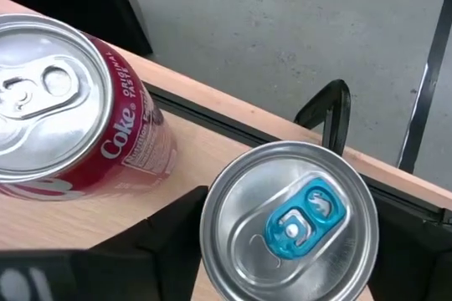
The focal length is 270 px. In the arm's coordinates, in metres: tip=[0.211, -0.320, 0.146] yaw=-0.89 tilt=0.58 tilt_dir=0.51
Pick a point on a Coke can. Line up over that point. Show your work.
Coke can: at (60, 109)
Where the gripper would land: (278, 198)
Offset right in the image ≈ -0.074 m
Offset up in the image ≈ 0.026 m
Image right, in the arm's axes = (cos(yaw), sin(yaw)) = (cos(-0.89), sin(-0.89)) = (0.629, -0.777)
Image up, in the arm's axes = (-sin(yaw), cos(yaw)) = (0.777, 0.629)
Move = offset right × image right + offset up × image up = -0.074 × (0.629, -0.777) + 0.026 × (0.777, 0.629) = (-0.026, 0.074) m
New position = tip + move = (0.211, -0.320) + (-0.026, 0.074) = (0.185, -0.246) m
Length of the move = √((-0.026)² + 0.074²) = 0.078 m
Already lined up (within 0.02 m)? 0.078 ≥ 0.02, so no
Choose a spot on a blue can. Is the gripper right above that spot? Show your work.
Blue can: at (290, 225)
Where the gripper would land: (278, 198)
Offset right in the image ≈ -0.003 m
Offset up in the image ≈ -0.009 m
Image right, in the arm's axes = (cos(yaw), sin(yaw)) = (cos(-0.89), sin(-0.89)) = (0.629, -0.777)
Image up, in the arm's axes = (-sin(yaw), cos(yaw)) = (0.777, 0.629)
Move = offset right × image right + offset up × image up = -0.003 × (0.629, -0.777) + (-0.009) × (0.777, 0.629) = (-0.009, -0.003) m
New position = tip + move = (0.211, -0.320) + (-0.009, -0.003) = (0.202, -0.323) m
Length of the move = √((-0.009)² + (-0.003)²) = 0.009 m
Lined up (within 0.02 m)? 0.009 < 0.02, so yes
